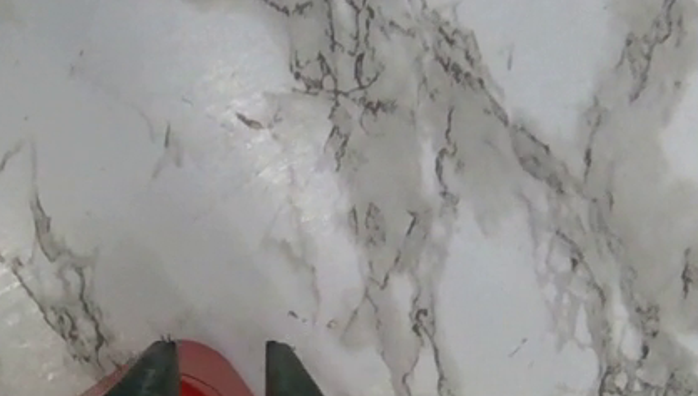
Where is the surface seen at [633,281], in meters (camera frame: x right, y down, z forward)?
(0.097, 0.029, 0.262)

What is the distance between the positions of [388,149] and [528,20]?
6.4 centimetres

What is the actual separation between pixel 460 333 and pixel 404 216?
4.4cm

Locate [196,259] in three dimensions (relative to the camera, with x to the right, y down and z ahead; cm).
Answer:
(-5.2, 2.1, 23.9)

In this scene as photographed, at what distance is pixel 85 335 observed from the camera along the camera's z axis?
0.762ft

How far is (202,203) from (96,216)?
36 mm

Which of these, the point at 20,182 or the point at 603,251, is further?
the point at 603,251

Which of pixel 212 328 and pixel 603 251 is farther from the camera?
pixel 603 251

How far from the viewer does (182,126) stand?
0.240m

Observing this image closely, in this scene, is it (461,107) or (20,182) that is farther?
(461,107)

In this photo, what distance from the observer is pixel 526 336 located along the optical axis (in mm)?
255

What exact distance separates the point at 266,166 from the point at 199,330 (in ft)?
0.196

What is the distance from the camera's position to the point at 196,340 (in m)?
0.238

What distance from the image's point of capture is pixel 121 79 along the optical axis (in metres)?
0.237

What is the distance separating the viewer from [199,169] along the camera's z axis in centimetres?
24.0

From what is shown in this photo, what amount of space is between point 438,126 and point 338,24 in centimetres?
4.8

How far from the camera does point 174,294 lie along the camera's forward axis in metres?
0.237

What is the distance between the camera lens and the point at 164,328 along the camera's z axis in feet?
0.776

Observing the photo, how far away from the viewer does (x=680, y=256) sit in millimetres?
264

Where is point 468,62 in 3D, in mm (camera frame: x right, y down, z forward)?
(39, -45, 255)

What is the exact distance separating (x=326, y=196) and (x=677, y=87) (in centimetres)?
12.5
